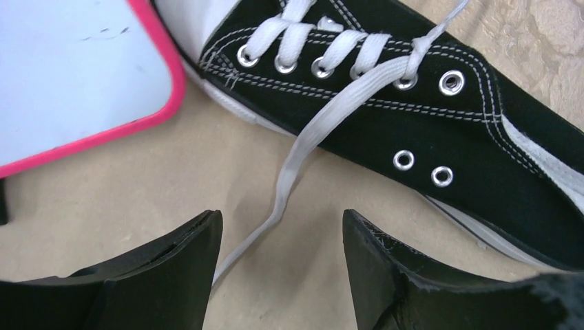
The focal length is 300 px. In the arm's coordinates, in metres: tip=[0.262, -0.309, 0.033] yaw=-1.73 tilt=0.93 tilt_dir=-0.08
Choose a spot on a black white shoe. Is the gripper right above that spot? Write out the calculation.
Black white shoe: pixel (398, 99)
Where the gripper would land: (285, 215)
Gap right in the image ≈ 0.053 m
Gap up in the image ≈ 0.051 m
Image right, in the arm's axes = (cos(yaw), sin(yaw)) = (cos(-1.73), sin(-1.73)) = (-0.159, -0.987)
Image up, in the arm's axes = (-sin(yaw), cos(yaw)) = (0.987, -0.159)
Move = gap right · image right + gap up · image up = 0.053 · (-0.159, -0.987) + 0.051 · (0.987, -0.159) = (0.042, -0.060) m
Goal = tip + move = (0.262, -0.309) + (0.042, -0.060) = (0.304, -0.369) m
Distance to move = √(0.042² + (-0.060)²) = 0.073 m
Lined up (within 0.02 m)? 0.073 ≥ 0.02, so no
